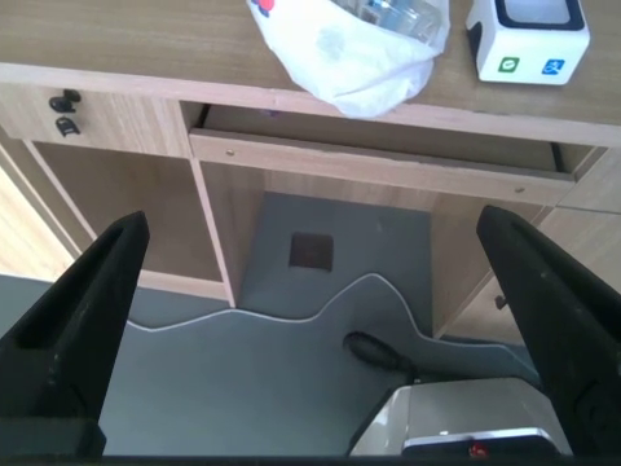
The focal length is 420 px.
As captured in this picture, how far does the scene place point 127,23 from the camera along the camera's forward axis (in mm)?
519

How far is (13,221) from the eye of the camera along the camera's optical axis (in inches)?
30.00

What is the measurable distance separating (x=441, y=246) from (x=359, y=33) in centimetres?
74.4

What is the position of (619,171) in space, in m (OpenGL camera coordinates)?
(0.355, 0.071, -0.530)

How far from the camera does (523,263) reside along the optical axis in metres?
0.112

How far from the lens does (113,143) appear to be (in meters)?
0.577

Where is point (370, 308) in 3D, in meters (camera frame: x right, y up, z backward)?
(0.144, -0.190, -1.077)

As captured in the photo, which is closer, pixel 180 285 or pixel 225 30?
pixel 225 30

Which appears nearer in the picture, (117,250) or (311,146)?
(117,250)

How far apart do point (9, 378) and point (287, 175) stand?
1143 millimetres

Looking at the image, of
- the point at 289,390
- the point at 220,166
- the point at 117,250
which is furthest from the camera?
the point at 289,390

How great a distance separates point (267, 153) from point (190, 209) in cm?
55.2

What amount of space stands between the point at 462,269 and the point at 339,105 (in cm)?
57.4

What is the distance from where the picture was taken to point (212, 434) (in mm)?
893

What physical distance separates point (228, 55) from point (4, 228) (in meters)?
0.625

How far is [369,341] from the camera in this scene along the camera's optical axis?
1028 mm

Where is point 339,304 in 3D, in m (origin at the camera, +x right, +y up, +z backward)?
(0.068, -0.181, -1.078)

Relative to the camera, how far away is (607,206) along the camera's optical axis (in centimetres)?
58.3

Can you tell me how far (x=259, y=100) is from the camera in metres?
0.475

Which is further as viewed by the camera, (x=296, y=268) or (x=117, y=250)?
(x=296, y=268)

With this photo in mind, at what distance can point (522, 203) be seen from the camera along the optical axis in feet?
2.079

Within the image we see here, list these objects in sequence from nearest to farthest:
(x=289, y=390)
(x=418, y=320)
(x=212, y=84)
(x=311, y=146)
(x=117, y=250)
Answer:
(x=117, y=250) < (x=212, y=84) < (x=311, y=146) < (x=289, y=390) < (x=418, y=320)

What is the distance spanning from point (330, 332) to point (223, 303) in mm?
277
